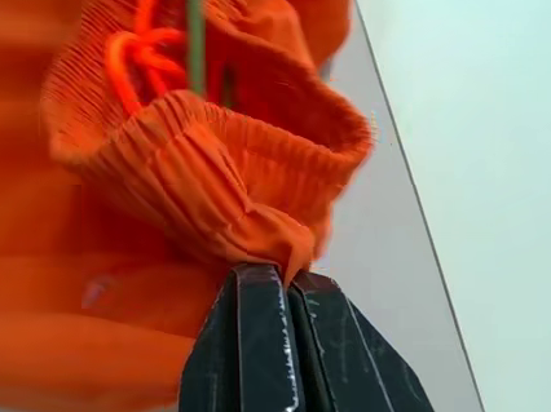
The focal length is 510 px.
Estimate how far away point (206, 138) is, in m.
0.095
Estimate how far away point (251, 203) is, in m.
0.094
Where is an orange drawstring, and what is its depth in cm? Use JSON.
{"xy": [139, 45], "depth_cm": 12.4}
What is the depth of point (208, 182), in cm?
9.3
